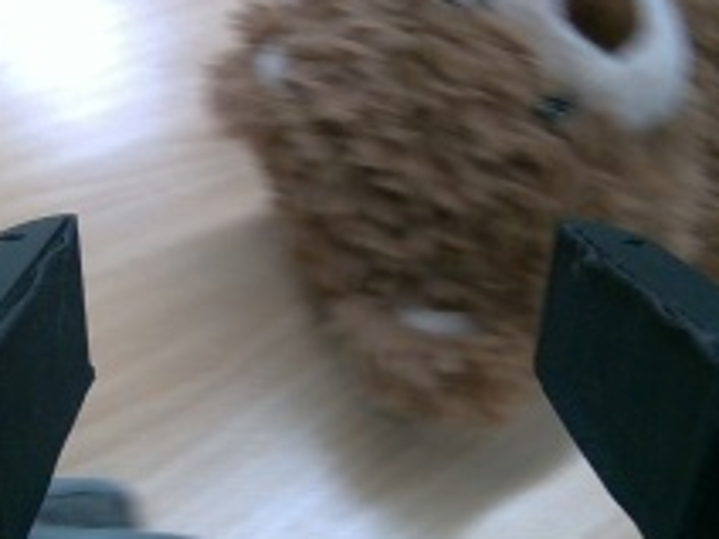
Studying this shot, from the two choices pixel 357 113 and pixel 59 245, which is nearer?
pixel 59 245

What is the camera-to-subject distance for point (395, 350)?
219 millimetres

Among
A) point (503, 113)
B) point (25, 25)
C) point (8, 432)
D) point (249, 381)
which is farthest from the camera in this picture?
point (25, 25)

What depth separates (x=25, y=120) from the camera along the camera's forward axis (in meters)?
0.318

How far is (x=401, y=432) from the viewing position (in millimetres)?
235

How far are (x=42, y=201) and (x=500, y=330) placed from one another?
0.186m

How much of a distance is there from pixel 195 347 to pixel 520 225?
0.374 feet

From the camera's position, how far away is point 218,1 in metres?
0.397

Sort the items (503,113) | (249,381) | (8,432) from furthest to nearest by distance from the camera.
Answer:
(249,381)
(503,113)
(8,432)

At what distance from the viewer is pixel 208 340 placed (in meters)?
0.251

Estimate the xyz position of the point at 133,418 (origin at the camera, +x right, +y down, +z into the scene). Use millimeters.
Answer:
(-72, 48, 228)

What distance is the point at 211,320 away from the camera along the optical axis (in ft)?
0.839

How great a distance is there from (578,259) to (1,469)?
0.245 feet

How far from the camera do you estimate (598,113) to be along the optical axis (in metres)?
0.211

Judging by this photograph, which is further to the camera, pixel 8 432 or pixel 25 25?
pixel 25 25

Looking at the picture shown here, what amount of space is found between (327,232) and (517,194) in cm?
5.6

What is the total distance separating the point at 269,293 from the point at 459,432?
82 millimetres

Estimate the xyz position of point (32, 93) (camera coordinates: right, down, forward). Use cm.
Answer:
(-15.5, -8.4, 33.2)

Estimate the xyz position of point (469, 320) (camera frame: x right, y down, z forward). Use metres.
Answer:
(0.031, 0.015, 0.220)

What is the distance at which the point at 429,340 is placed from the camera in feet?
0.718

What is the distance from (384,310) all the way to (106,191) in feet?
0.453

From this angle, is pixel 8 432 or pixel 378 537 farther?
pixel 378 537

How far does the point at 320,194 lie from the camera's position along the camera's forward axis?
0.721 feet
